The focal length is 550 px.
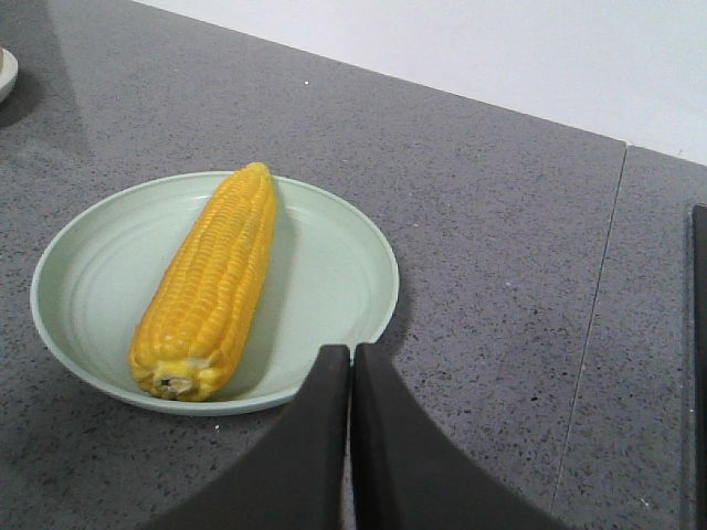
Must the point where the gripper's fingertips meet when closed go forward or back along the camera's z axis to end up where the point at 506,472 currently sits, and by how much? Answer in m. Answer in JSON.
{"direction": "forward", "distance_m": 0.120}

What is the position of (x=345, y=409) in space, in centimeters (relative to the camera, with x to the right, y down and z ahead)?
(-0.1, 2.6, 9.0)

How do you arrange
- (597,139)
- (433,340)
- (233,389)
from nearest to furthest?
(233,389) < (433,340) < (597,139)

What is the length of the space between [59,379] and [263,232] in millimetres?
123

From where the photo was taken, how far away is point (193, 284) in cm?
26.5

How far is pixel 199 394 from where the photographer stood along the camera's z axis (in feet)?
0.812

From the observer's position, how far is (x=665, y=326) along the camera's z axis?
0.324 metres

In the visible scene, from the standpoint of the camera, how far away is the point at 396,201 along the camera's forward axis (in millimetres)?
398

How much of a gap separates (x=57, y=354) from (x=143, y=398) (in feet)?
0.140

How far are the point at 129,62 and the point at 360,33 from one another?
0.253 m

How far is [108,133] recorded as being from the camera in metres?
0.440

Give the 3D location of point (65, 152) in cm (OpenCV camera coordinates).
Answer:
(-21.6, -7.4, 41.1)

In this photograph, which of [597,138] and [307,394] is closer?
[307,394]

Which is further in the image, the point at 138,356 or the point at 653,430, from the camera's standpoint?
the point at 653,430

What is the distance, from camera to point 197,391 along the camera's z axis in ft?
0.809

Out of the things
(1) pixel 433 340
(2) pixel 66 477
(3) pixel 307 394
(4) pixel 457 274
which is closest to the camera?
(3) pixel 307 394

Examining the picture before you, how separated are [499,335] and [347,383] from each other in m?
0.224

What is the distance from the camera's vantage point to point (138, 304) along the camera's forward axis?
290mm

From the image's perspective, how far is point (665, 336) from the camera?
12.49 inches

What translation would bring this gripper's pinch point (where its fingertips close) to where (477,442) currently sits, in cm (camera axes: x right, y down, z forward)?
(5.6, 5.7, 13.0)

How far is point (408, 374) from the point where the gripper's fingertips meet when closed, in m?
0.161

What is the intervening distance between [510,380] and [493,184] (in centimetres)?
19.3

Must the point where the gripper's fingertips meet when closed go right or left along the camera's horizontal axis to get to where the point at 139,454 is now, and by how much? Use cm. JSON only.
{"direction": "left", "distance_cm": 9.0}

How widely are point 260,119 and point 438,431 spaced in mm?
436

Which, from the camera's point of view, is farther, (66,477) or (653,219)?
(653,219)

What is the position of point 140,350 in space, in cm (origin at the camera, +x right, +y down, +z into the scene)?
(-9.3, 4.4, 24.1)

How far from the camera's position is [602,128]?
0.566 m
